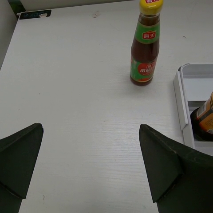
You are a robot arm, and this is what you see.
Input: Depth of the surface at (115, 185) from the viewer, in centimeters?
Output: About 32.4 cm.
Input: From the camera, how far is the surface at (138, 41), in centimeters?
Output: About 30.7 cm.
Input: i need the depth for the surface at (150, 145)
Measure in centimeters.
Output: About 11.7 cm.
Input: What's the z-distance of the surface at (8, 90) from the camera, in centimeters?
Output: About 44.3 cm.
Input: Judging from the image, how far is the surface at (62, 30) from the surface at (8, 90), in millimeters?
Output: About 240 mm.
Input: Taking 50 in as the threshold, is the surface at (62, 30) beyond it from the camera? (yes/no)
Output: No.
